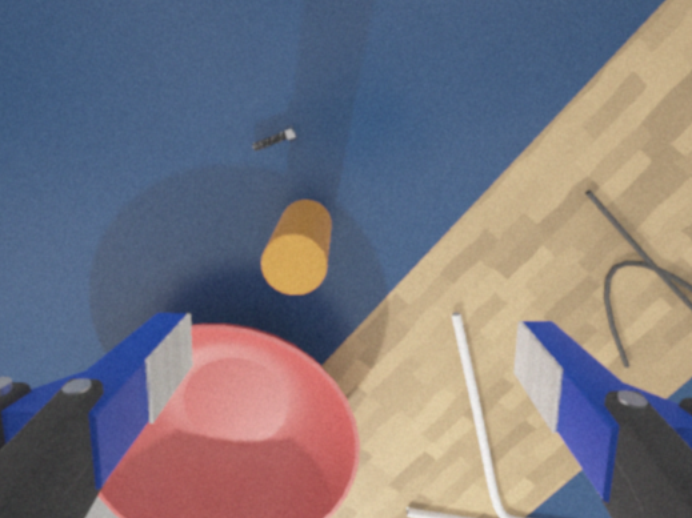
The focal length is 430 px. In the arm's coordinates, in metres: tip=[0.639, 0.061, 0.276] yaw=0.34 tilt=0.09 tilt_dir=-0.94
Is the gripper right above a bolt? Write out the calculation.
Bolt: at (276, 139)
Spot straight below the gripper: (349, 194)
Gap right in the picture: about -0.046 m
Gap up in the picture: about 0.037 m
Picture right, in the arm's axes = (cos(yaw), sin(yaw)) = (cos(0.34), sin(0.34)) = (0.943, 0.333)
Picture up, in the arm's axes = (-sin(yaw), cos(yaw)) = (-0.333, 0.943)
Move = gap right * picture right + gap up * picture up = -0.046 * (0.943, 0.333) + 0.037 * (-0.333, 0.943) = (-0.056, 0.020) m
Goal = tip + move = (0.639, 0.061) + (-0.056, 0.020) = (0.583, 0.081) m
Length of the move = sqrt((-0.056)^2 + 0.020^2) = 0.059 m
Lined up (within 0.02 m)? 0.059 >= 0.02, so no
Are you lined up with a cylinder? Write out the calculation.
Cylinder: at (299, 248)
Spot straight below the gripper: (349, 194)
Gap right in the picture: about -0.026 m
Gap up in the picture: about -0.012 m
Picture right, in the arm's axes = (cos(yaw), sin(yaw)) = (cos(0.34), sin(0.34)) = (0.943, 0.333)
Picture up, in the arm's axes = (-sin(yaw), cos(yaw)) = (-0.333, 0.943)
Move = gap right * picture right + gap up * picture up = -0.026 * (0.943, 0.333) + (-0.012) * (-0.333, 0.943) = (-0.021, -0.020) m
Goal = tip + move = (0.639, 0.061) + (-0.021, -0.020) = (0.618, 0.041) m
Length of the move = sqrt((-0.021)^2 + (-0.020)^2) = 0.029 m
Lined up (within 0.02 m)? 0.029 >= 0.02, so no
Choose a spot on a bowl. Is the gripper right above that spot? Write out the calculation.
Bowl: at (242, 440)
Spot straight below the gripper: (349, 194)
Gap right in the picture: about -0.081 m
Gap up in the picture: about -0.195 m
Picture right, in the arm's axes = (cos(yaw), sin(yaw)) = (cos(0.34), sin(0.34)) = (0.943, 0.333)
Picture up, in the arm's axes = (-sin(yaw), cos(yaw)) = (-0.333, 0.943)
Move = gap right * picture right + gap up * picture up = -0.081 * (0.943, 0.333) + (-0.195) * (-0.333, 0.943) = (-0.011, -0.211) m
Goal = tip + move = (0.639, 0.061) + (-0.011, -0.211) = (0.628, -0.150) m
Length of the move = sqrt((-0.011)^2 + (-0.211)^2) = 0.211 m
Lined up (within 0.02 m)? 0.211 >= 0.02, so no
